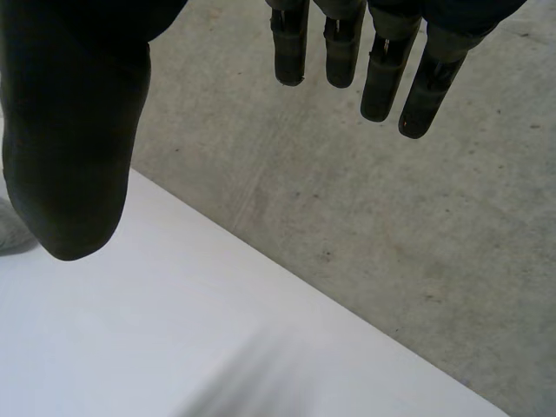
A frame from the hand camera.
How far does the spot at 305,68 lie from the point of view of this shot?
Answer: Roughly 67.8 centimeters.
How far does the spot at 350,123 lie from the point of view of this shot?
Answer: Roughly 65.7 centimeters.
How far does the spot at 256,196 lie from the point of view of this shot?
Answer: Roughly 74.3 centimeters.
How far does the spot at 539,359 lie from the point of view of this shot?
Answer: Roughly 57.6 centimeters.
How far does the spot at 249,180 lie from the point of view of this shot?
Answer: Roughly 74.6 centimeters.
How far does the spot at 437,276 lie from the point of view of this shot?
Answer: Roughly 62.4 centimeters.
